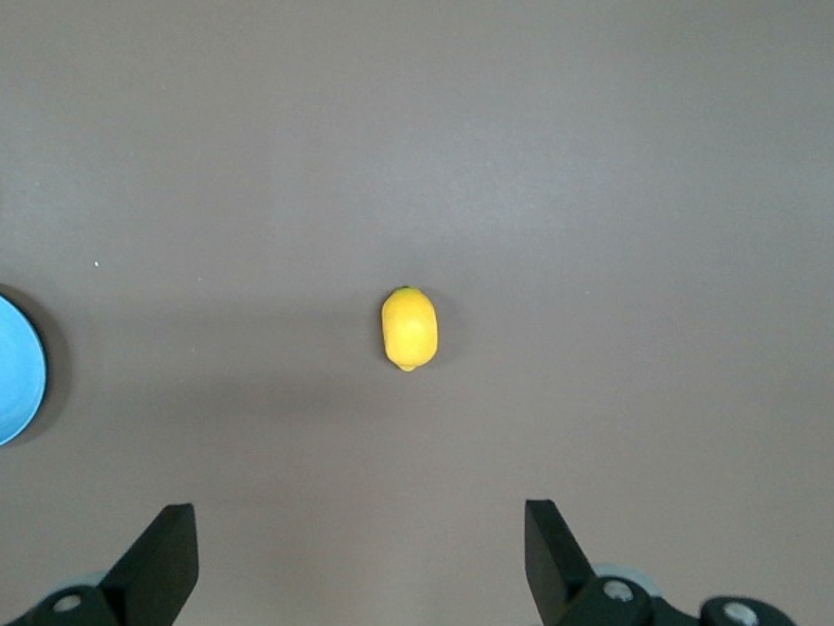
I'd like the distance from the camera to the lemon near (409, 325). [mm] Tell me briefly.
The estimated depth of the lemon near (409, 325) from the camera is 582 mm.
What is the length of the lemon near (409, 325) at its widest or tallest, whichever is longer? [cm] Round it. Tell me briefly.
The longest visible dimension of the lemon near (409, 325) is 9 cm.
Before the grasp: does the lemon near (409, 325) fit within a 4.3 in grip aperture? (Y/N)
Y
